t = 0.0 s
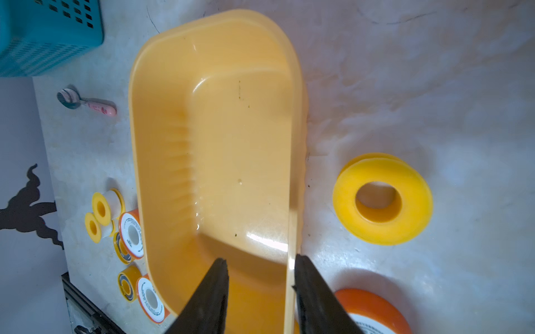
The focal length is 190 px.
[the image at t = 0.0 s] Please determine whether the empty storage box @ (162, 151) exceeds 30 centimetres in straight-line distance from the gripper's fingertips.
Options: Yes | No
No
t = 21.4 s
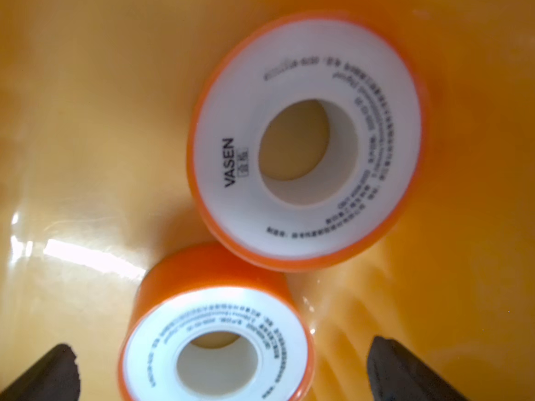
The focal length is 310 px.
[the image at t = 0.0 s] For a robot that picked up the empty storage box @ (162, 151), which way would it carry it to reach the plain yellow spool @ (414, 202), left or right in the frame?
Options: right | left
right
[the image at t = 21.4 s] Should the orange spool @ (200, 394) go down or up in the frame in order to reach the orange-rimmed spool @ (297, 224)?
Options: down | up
up
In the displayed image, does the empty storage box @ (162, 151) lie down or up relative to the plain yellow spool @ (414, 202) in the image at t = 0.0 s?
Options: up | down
up
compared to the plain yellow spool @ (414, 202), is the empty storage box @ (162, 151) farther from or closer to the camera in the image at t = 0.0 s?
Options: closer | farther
farther
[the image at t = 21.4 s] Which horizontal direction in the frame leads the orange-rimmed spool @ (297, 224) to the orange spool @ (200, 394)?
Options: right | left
left
